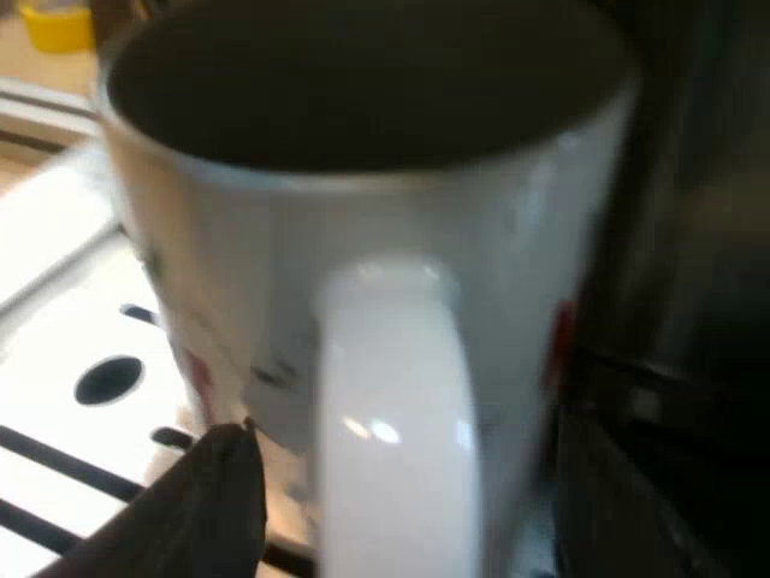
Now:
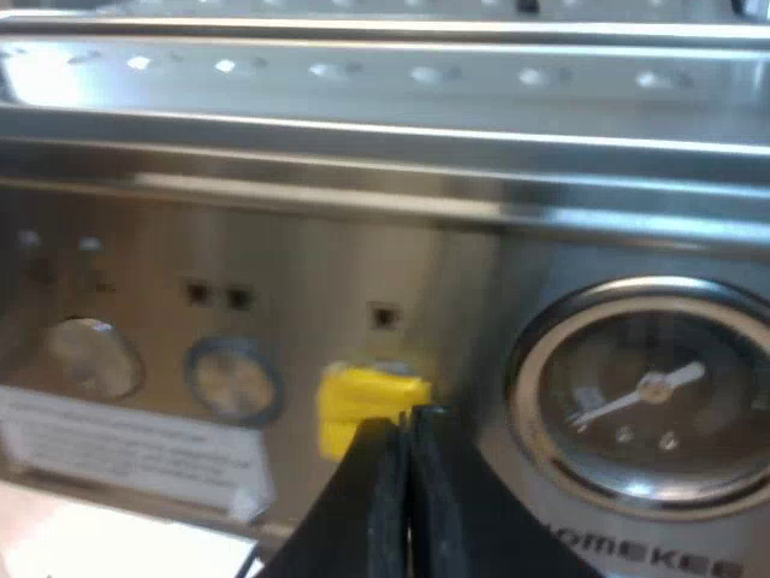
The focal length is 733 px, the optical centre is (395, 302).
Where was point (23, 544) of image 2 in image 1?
out of view
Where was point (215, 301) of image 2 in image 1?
out of view
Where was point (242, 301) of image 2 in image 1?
out of view
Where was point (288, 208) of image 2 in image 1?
out of view
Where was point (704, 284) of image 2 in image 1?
out of view
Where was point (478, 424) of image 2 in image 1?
out of view
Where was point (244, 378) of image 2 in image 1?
out of view
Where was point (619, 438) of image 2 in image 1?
out of view
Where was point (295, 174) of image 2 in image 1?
out of view
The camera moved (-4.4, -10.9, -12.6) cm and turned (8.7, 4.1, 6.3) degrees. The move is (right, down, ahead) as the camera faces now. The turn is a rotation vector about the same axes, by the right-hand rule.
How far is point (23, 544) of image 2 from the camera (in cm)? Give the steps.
Same point in image 1: out of view, so can't triangulate
Estimated depth: about 43.8 cm
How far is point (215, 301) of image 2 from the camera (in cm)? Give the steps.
Same point in image 1: out of view, so can't triangulate
Estimated depth: about 13.3 cm
